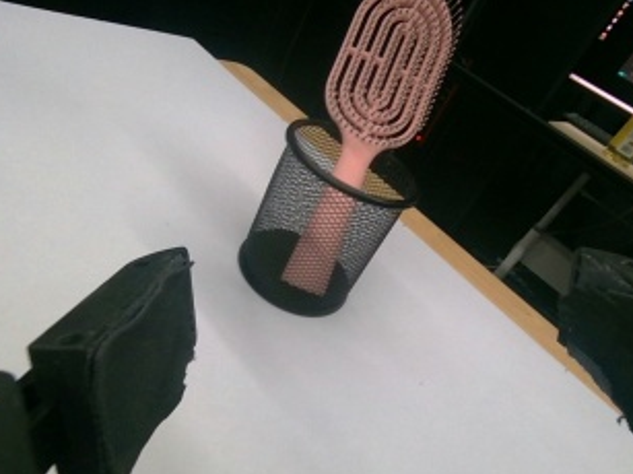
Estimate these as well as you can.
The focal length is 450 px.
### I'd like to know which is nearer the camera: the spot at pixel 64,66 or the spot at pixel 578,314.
The spot at pixel 578,314, I think.

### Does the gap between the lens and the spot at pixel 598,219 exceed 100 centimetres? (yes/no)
Yes.

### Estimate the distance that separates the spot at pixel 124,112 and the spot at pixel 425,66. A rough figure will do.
It comes to 26 centimetres.

